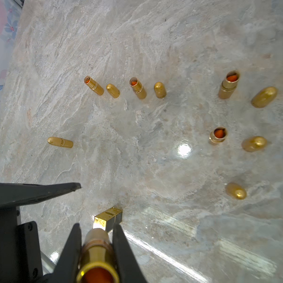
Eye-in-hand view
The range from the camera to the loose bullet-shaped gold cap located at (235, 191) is 250 millimeters.
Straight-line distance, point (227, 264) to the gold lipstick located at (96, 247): 274 millimeters.
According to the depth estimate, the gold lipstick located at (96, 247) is 71 millimeters from the camera.
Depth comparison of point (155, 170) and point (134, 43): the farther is point (134, 43).
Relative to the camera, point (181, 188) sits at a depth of 299 millimeters.
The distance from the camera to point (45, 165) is 383 millimeters.
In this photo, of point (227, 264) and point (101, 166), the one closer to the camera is point (227, 264).
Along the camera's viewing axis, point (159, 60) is 340 millimeters out.
